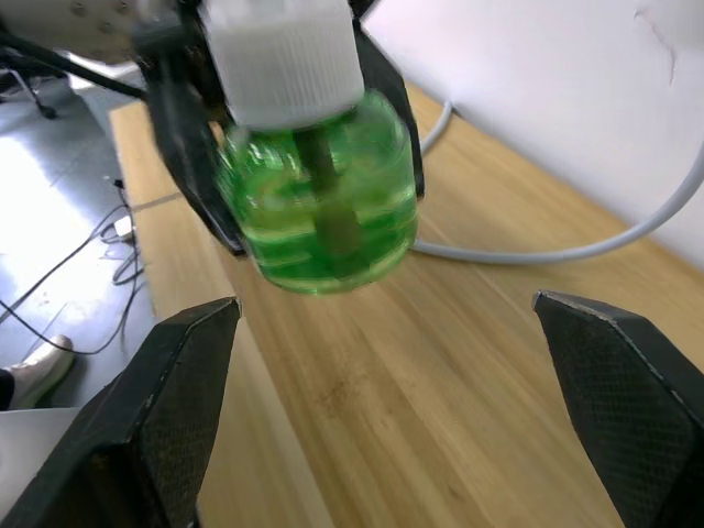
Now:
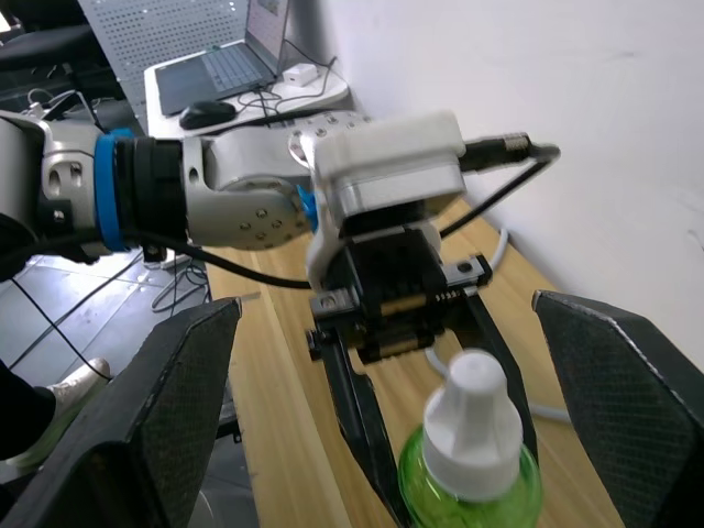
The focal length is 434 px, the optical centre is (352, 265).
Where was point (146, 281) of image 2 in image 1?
[105, 255]
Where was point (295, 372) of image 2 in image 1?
[215, 253]
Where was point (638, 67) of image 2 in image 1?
out of view
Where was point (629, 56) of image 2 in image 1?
out of view
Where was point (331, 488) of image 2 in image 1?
[253, 357]
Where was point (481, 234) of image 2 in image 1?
[423, 109]
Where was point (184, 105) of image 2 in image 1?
hidden
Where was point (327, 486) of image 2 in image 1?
[248, 355]
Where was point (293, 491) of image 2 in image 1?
hidden
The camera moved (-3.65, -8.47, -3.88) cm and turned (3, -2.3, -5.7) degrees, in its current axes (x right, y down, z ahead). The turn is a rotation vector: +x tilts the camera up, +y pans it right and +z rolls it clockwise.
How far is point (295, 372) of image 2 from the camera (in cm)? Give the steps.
Match in image 1: (215, 253)
Lens distortion: small
Without the rotation = (215, 253) rotated by (-3, 2.3, 5.7) degrees = (235, 263)
Disparity in y = 263 − 372 = -109 px
Pixels from centre = 263 − 265 = -2 px
Depth = (focal length × move down − pixels from centre × move ahead) / disparity = (434 × (-8.47) − (-2) × (-3.88)) / (-109) = (-3675.98 − 7.76) / (-109) = -3683.74 / (-109) = 33.8 cm
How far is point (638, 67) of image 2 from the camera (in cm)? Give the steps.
Match in image 1: out of view, so can't triangulate
Depth by eye ≈ 26.6 cm
